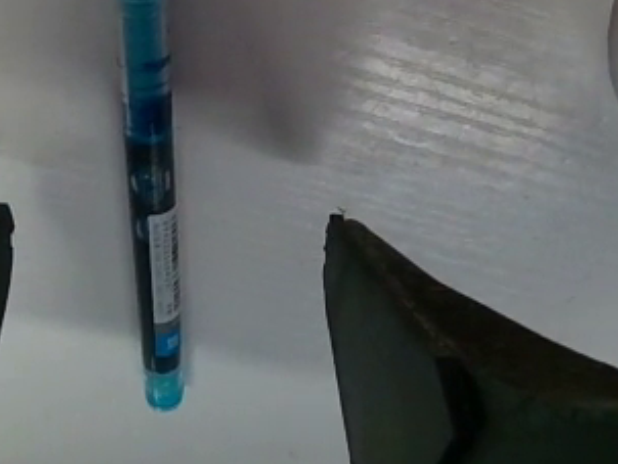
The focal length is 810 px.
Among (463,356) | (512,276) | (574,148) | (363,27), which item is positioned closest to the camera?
(463,356)

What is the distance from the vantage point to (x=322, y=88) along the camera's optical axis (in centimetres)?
15.4

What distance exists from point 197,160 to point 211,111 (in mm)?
12

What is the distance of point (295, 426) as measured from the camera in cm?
21.4

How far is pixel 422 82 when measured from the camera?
15.6cm

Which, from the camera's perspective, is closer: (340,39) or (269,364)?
(340,39)

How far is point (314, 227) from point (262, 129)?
0.090ft

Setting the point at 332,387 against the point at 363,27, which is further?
the point at 332,387

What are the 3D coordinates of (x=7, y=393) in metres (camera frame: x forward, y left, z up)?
(0.197, 0.075, -0.040)

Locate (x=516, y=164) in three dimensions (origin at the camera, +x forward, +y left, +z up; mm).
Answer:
(170, -42, 14)

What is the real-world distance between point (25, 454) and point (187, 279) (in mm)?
75

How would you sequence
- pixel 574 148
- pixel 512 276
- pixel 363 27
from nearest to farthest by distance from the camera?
pixel 363 27
pixel 574 148
pixel 512 276

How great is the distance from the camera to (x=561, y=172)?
0.173 metres

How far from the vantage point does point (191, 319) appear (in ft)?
0.617

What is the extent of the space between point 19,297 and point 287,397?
0.071 metres

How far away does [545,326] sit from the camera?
0.201 m

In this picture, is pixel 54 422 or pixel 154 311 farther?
pixel 54 422

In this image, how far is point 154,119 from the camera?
0.146 meters

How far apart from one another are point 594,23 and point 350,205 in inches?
2.29

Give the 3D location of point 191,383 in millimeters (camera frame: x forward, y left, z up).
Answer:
(201, 29, -37)

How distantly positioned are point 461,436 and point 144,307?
110 millimetres

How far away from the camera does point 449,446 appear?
0.081 m

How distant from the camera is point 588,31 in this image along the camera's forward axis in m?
0.153
